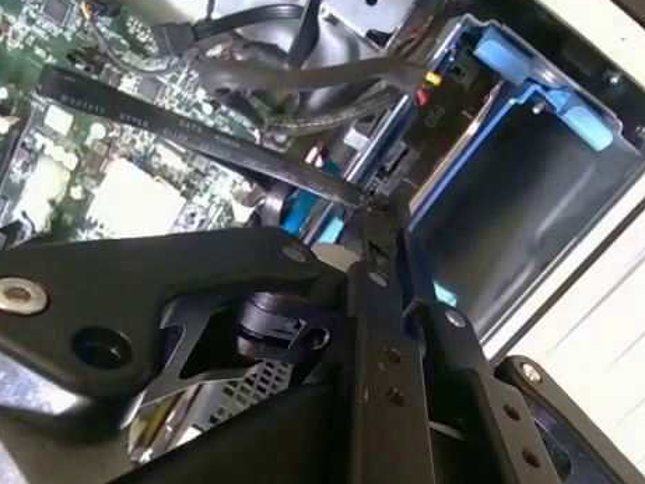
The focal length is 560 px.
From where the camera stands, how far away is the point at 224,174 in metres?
0.32

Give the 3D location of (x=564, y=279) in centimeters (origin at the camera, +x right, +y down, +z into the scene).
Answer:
(7.5, 1.1, 16.6)

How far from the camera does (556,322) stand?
0.35m

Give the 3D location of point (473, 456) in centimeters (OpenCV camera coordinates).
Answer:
(2.3, 3.3, 8.2)

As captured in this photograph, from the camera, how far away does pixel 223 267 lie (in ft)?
0.31

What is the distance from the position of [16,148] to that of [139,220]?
0.08 m

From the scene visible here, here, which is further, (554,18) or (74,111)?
(74,111)

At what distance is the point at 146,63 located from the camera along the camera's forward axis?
307 mm

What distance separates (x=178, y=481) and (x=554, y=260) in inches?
5.70

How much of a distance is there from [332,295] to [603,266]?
280 mm

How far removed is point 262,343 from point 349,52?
0.23m

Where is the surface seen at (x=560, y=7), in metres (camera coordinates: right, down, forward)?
(0.060, -0.059, 0.138)

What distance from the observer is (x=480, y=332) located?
0.635 ft

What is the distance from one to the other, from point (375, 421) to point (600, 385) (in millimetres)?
349

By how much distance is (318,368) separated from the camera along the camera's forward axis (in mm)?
98

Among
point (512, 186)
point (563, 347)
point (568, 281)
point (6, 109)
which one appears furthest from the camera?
point (563, 347)

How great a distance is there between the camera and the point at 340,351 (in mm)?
92

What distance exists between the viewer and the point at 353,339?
9.2cm

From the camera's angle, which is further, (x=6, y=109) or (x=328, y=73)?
(x=6, y=109)

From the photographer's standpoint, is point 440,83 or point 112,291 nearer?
point 112,291

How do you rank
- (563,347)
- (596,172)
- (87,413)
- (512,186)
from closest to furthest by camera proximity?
(87,413), (596,172), (512,186), (563,347)

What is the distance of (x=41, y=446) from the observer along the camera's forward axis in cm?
6.5

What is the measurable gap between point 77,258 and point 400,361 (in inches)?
2.03
